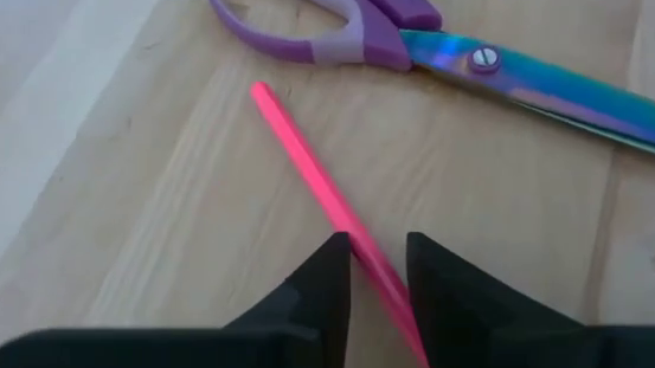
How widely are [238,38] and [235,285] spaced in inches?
3.51

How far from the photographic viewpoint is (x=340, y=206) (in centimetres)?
11.0

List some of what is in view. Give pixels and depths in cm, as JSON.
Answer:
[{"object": "pink pen", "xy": [306, 162], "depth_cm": 11.8}, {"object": "purple-handled scissors", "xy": [331, 45], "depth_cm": 12.6}]

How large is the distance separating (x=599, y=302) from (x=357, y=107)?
8.4cm

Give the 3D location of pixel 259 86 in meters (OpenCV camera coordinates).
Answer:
(-0.023, -0.034, 0.134)

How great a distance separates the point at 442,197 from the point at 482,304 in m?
0.046

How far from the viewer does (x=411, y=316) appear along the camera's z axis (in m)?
0.096

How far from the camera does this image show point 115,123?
150 millimetres

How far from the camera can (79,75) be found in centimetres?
16.5

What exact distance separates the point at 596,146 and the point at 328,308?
8.6 centimetres

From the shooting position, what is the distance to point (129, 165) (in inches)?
5.56

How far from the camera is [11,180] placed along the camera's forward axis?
0.155 metres

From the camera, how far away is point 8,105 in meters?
0.170

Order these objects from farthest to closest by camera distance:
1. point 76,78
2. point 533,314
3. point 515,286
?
point 76,78
point 515,286
point 533,314

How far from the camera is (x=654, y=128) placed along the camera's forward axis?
3.68 inches

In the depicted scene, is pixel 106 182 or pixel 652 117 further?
pixel 106 182

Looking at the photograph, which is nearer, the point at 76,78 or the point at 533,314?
the point at 533,314

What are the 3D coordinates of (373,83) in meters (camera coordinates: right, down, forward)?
(0.015, -0.033, 0.124)
